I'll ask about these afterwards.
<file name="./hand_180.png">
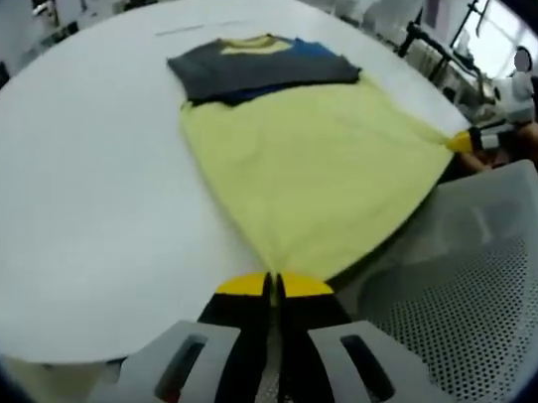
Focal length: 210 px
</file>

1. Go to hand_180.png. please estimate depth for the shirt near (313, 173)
0.174m
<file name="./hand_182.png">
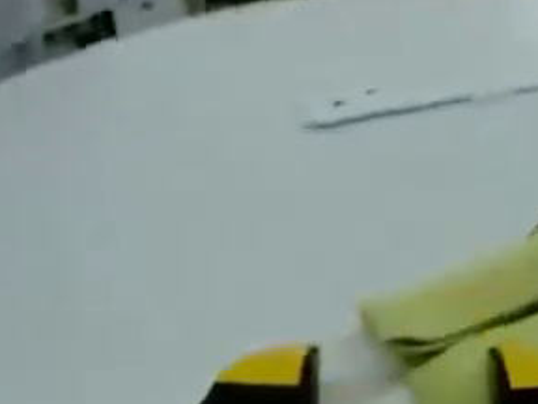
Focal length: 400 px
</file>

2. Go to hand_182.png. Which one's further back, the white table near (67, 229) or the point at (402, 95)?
The point at (402, 95)
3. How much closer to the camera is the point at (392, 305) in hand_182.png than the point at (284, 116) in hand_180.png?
0.076m
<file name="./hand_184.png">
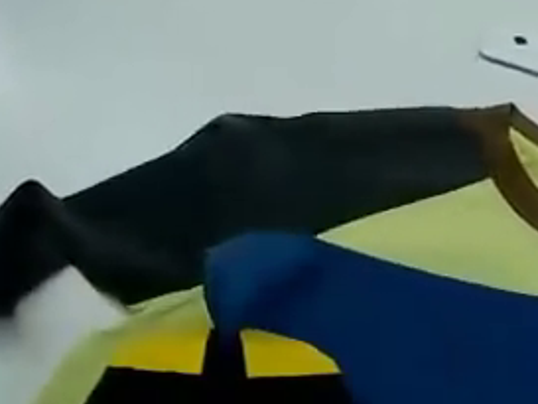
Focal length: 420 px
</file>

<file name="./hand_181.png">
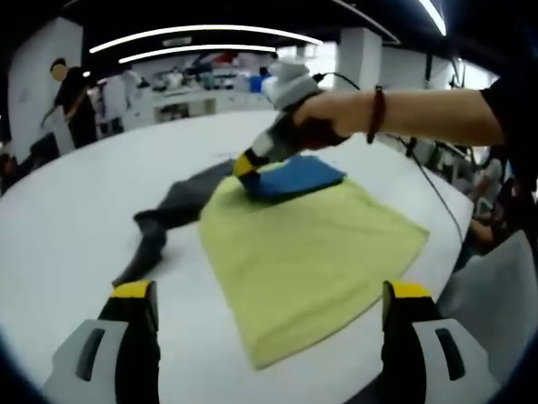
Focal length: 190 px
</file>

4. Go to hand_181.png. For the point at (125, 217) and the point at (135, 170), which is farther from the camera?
The point at (135, 170)
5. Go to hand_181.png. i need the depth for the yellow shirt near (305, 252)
0.257m
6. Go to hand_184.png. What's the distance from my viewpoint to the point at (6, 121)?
0.347m
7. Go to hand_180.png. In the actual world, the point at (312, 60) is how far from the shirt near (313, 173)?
0.276m
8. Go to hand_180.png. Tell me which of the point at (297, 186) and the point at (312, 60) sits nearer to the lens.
The point at (297, 186)
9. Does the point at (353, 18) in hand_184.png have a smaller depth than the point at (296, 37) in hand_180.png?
Yes
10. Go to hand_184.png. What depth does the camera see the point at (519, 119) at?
0.200m
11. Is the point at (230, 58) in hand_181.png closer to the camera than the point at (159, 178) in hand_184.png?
No
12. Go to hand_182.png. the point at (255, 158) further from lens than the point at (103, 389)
Yes
